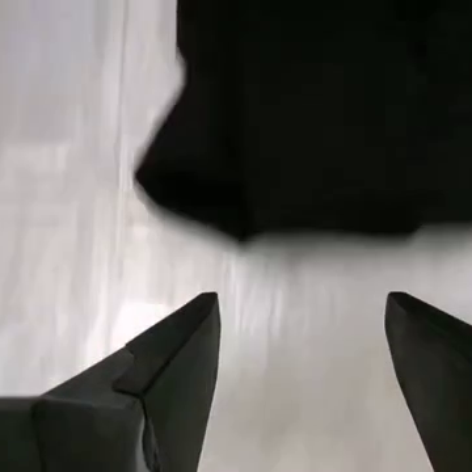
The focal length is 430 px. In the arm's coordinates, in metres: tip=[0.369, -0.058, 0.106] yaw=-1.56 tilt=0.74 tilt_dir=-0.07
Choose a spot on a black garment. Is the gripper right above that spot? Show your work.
Black garment: at (359, 122)
Going straight down, the gripper lands at: (268, 359)
Offset right in the picture ≈ 0.048 m
Offset up in the picture ≈ 0.123 m
Picture right, in the arm's axes = (cos(yaw), sin(yaw)) = (cos(-1.56), sin(-1.56)) = (0.011, -1.000)
Picture up, in the arm's axes = (-sin(yaw), cos(yaw)) = (1.000, 0.011)
Move = offset right × picture right + offset up × picture up = 0.048 × (0.011, -1.000) + 0.123 × (1.000, 0.011) = (0.124, -0.047) m
Goal = tip + move = (0.369, -0.058) + (0.124, -0.047) = (0.493, -0.105) m
Distance to move = √(0.124² + (-0.047)²) = 0.133 m
Lined up (within 0.02 m)? 0.133 ≥ 0.02, so no
